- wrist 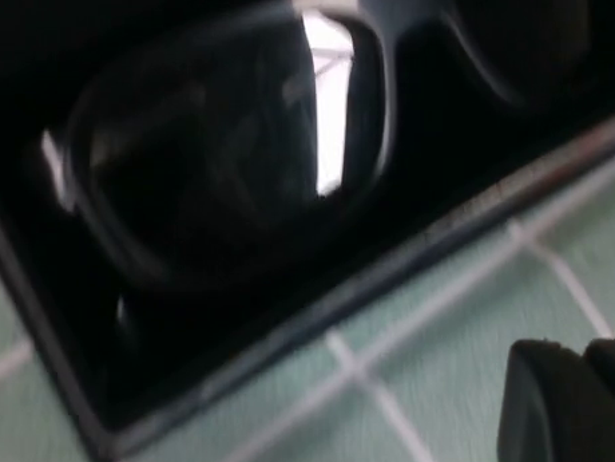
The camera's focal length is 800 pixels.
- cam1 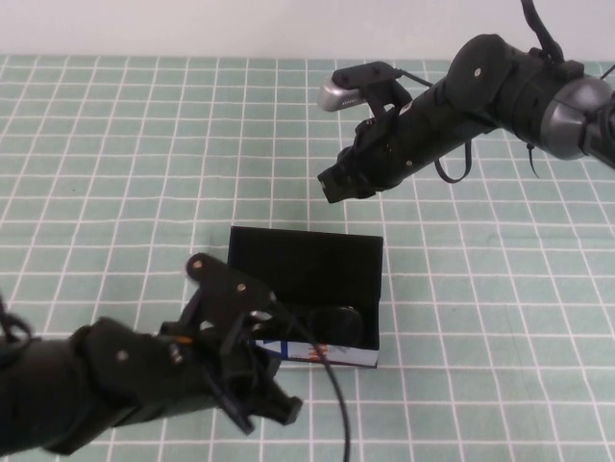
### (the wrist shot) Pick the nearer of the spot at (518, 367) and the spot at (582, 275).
the spot at (518, 367)

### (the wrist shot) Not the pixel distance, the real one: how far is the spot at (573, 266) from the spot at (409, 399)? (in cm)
4.2 cm

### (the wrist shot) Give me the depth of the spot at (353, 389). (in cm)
14.8 cm

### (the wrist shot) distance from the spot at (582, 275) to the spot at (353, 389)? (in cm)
5.0 cm

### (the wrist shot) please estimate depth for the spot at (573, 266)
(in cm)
16.0 cm

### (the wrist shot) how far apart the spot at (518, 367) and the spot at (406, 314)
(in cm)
4.6 cm

